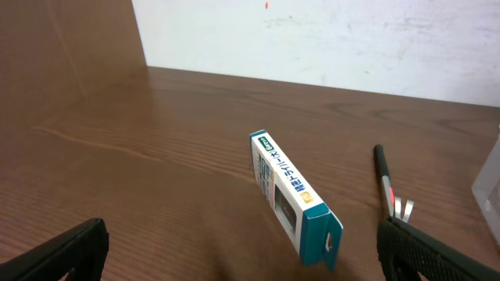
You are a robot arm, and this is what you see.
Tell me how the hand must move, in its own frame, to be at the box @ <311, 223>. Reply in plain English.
In the end effector's own frame, reaching the box @ <311, 223> takes a move of 2.0 inches to the right, 3.1 inches down and 3.4 inches forward.
